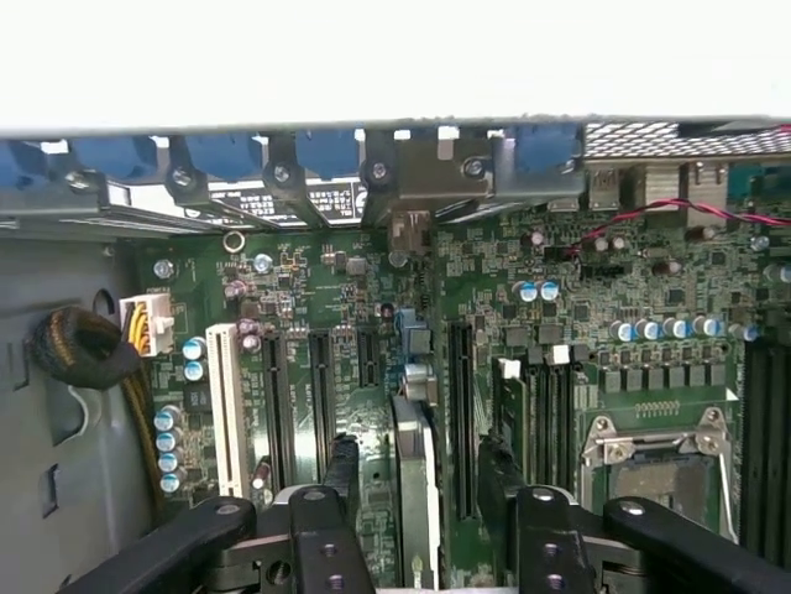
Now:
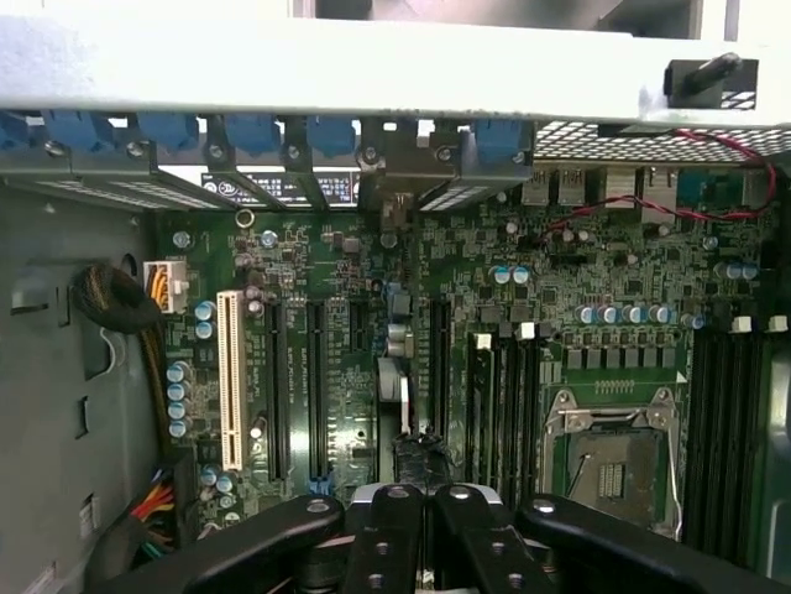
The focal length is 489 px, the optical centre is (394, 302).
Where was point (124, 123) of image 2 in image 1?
[62, 147]
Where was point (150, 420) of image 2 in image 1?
[139, 474]
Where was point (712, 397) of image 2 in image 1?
[768, 416]
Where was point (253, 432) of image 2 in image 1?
[255, 482]
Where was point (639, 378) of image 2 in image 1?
[685, 398]
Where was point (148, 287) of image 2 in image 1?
[126, 329]
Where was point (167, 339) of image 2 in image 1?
[153, 382]
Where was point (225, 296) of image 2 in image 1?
[215, 332]
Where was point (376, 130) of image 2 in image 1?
[385, 141]
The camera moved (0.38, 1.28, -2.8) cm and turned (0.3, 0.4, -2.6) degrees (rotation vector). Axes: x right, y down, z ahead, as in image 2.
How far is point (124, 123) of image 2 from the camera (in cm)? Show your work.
In image 1: (62, 147)
Lens distortion: small
With the camera's turn undone = (62, 147) rotated by (-0.3, -0.4, 2.6) degrees = (65, 134)
Disparity in x = 65 - 124 = -59 px
Pixels from centre = 65 - 394 = -329 px
Depth = (focal length * move right - pixels from centre * move ahead) / disparity = (489 * 0.38 - (-329) * (-2.8)) / (-59) = (185.82 - 921.2) / (-59) = -735.38 / (-59) = 12.5 cm
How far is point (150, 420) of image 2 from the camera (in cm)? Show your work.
In image 1: (139, 474)
Lens distortion: small
With the camera's turn undone = (139, 474) rotated by (-0.3, -0.4, 2.6) degrees = (127, 466)
Disparity in y = 466 - 420 = 46 px
Pixels from centre = 466 - 302 = 164 px
Depth = (focal length * move down - pixels from centre * move ahead) / disparity = (489 * 1.28 - 164 * (-2.8)) / 46 = (625.92 - (-459.2)) / 46 = 1085.12 / 46 = 23.6 cm
